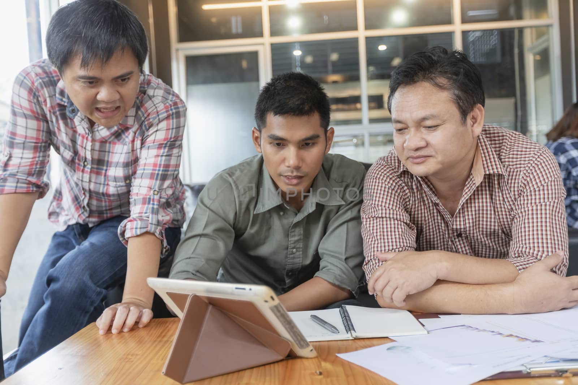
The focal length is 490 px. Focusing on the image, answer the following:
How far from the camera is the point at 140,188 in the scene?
1358 millimetres

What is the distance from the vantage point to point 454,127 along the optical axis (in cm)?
132

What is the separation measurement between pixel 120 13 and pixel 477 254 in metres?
1.23

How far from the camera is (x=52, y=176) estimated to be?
9.54 ft

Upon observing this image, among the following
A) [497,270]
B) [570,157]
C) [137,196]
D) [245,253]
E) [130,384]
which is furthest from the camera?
[570,157]

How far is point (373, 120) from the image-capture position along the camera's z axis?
16.5 ft

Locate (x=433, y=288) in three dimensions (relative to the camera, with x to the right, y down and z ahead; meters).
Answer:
(0.31, 0.21, 1.07)

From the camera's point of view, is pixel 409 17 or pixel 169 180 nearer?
pixel 169 180

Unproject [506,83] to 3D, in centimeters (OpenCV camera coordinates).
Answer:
(222, -111, 500)

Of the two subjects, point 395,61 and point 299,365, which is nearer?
point 299,365

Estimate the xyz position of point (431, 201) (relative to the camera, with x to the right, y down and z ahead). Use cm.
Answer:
(42, 3, 145)

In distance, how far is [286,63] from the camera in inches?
199

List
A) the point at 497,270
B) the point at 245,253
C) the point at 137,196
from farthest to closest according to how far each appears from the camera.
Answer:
the point at 245,253, the point at 137,196, the point at 497,270

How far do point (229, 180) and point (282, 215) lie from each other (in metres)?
0.20

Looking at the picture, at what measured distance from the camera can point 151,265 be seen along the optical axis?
4.13 feet

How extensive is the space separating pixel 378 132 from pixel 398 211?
3.74m

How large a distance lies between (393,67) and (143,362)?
15.0 ft

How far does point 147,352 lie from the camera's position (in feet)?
2.83

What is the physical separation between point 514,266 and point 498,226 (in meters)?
0.26

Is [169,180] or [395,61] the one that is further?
[395,61]

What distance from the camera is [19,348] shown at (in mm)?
1415

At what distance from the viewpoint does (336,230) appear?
151cm

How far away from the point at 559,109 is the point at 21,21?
15.4 feet
